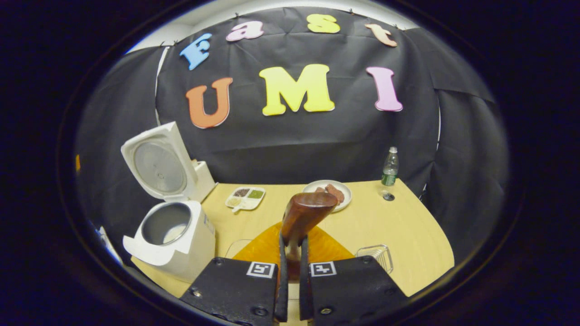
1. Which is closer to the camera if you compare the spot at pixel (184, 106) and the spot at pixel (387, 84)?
spot at pixel (387, 84)
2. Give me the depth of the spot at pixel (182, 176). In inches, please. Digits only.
11.9
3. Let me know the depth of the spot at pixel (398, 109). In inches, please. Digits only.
22.6
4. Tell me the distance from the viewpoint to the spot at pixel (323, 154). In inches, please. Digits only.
28.3
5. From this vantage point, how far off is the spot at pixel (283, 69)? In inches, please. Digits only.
23.1
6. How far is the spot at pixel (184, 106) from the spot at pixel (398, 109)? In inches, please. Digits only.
48.3
